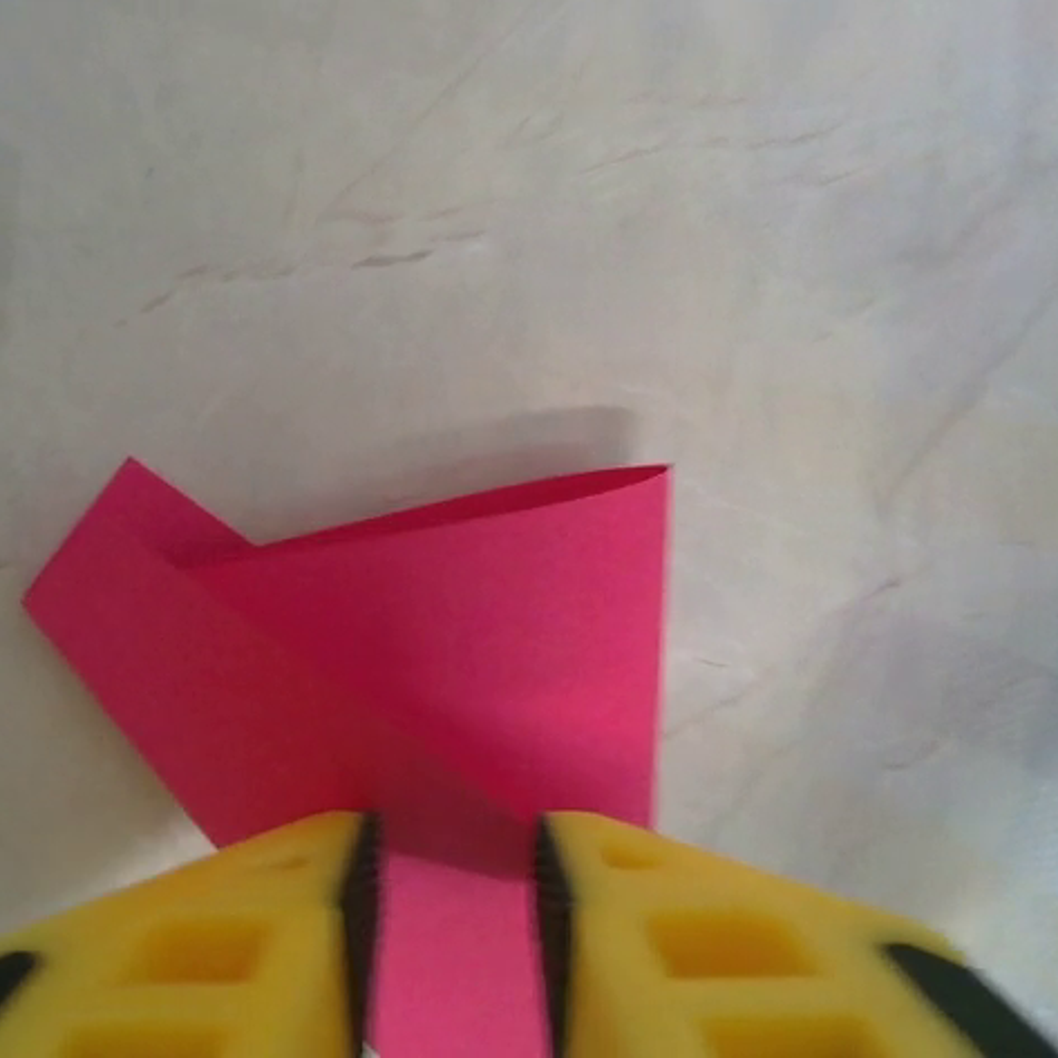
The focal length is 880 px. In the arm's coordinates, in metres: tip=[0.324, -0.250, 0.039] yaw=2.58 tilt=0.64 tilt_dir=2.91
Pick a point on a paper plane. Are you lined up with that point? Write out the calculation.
Paper plane: at (461, 634)
Spot straight below the gripper: (455, 856)
Error right in the picture ~ 0.011 m
Error up in the picture ~ 0.018 m
Picture right, in the arm's axes = (cos(yaw), sin(yaw)) = (cos(2.58), sin(2.58)) = (-0.846, 0.533)
Picture up, in the arm's axes = (-sin(yaw), cos(yaw)) = (-0.533, -0.846)
Move = error right * picture right + error up * picture up = 0.011 * (-0.846, 0.533) + 0.018 * (-0.533, -0.846) = (-0.019, -0.009) m
New position = tip + move = (0.324, -0.250) + (-0.019, -0.009) = (0.305, -0.259) m
Distance to move = sqrt((-0.019)**2 + (-0.009)**2) = 0.021 m
Lined up (within 0.02 m)? 0.021 >= 0.02, so no
